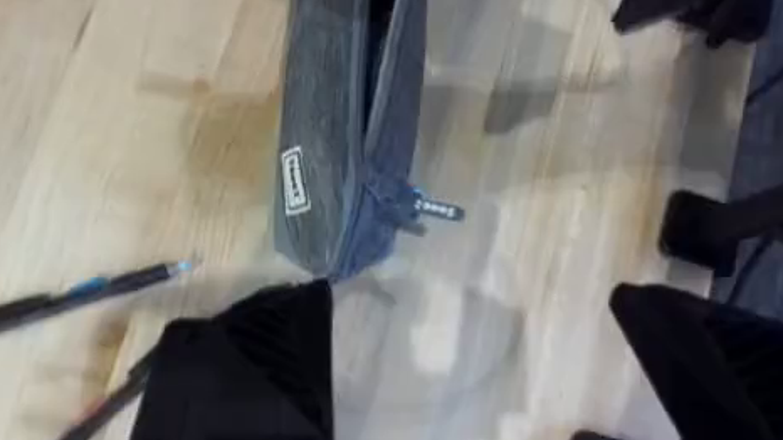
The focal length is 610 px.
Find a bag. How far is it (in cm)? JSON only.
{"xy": [348, 200], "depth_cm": 30.8}
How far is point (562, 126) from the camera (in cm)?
41.9
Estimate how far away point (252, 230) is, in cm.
39.0
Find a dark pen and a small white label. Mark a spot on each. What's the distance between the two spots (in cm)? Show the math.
Dark pen: pixel (24, 311), depth: about 36.5 cm
Small white label: pixel (296, 199), depth: about 34.8 cm
Gap across the image: about 17.6 cm
Depth gap = 36.5 - 34.8 = 1.7 cm
Straight-line distance = sqrt(gap across the image^2 + depth gap^2) = sqrt(17.6^2 + 1.7^2) = 17.7 cm
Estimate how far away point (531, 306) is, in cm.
40.0
